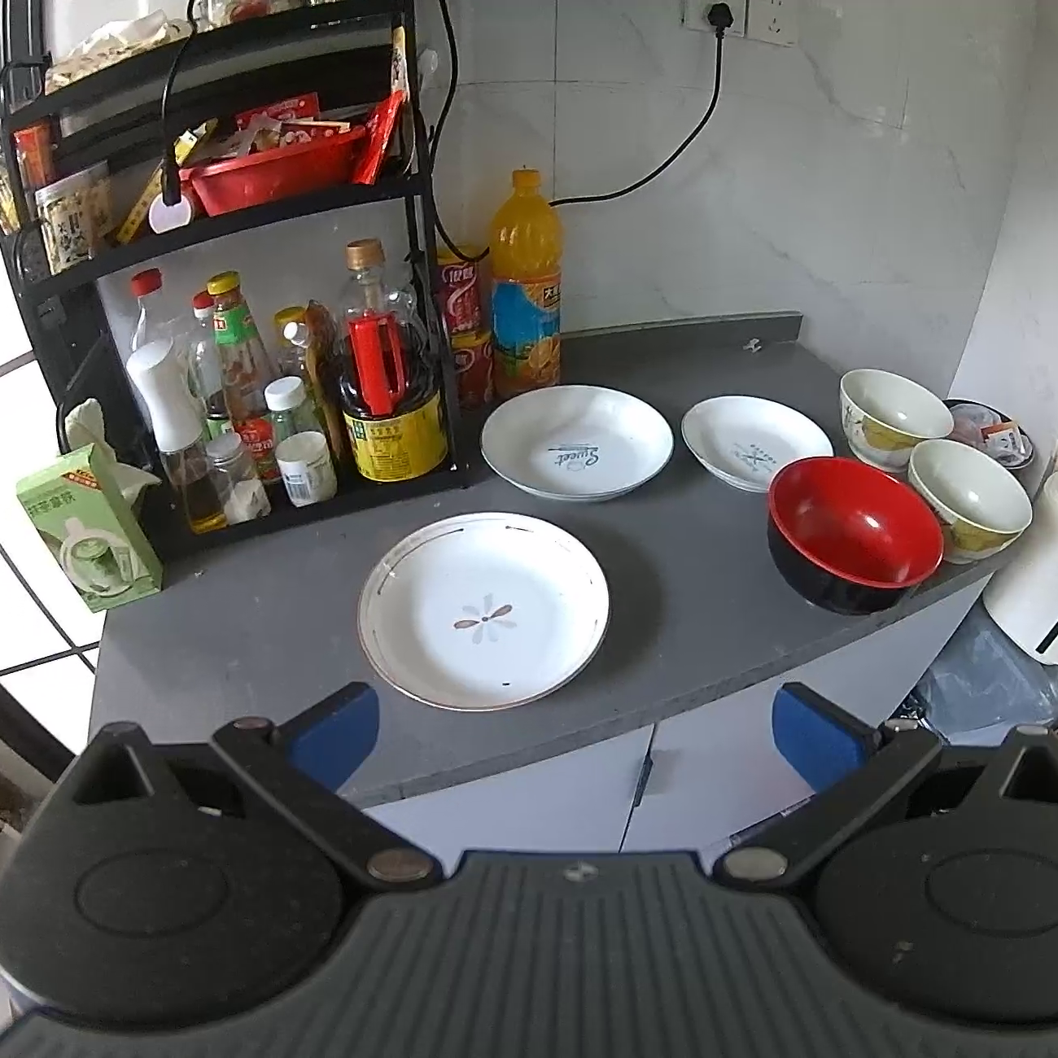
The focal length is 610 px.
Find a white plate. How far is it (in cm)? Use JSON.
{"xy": [483, 611], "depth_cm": 49.4}
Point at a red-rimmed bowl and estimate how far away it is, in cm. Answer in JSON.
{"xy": [853, 538], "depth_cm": 54.2}
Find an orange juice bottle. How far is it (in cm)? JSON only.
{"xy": [527, 229], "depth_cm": 57.9}
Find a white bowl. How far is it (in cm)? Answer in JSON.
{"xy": [975, 497], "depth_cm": 57.8}
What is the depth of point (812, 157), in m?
0.697
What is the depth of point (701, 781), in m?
0.654
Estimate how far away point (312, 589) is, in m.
0.513
